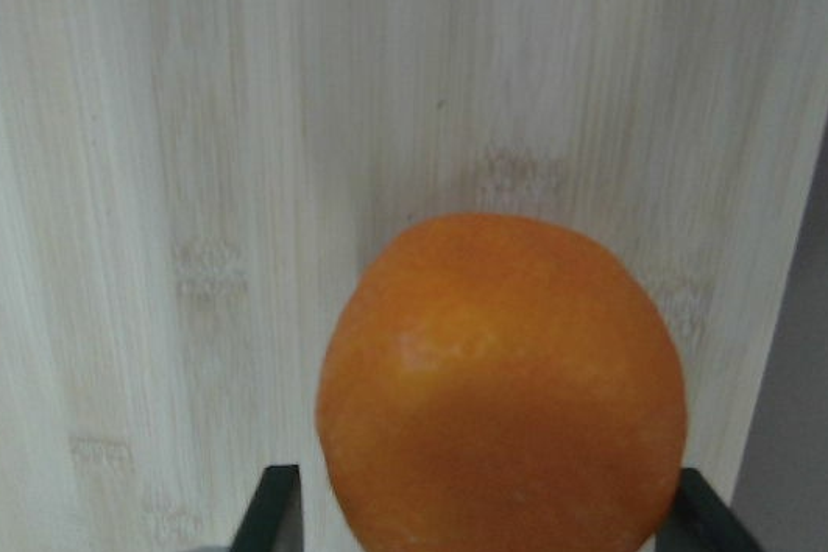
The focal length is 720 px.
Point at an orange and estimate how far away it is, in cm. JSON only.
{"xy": [502, 390], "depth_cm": 11.6}
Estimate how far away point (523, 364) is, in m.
0.12
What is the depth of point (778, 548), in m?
0.21
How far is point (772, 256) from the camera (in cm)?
16.7
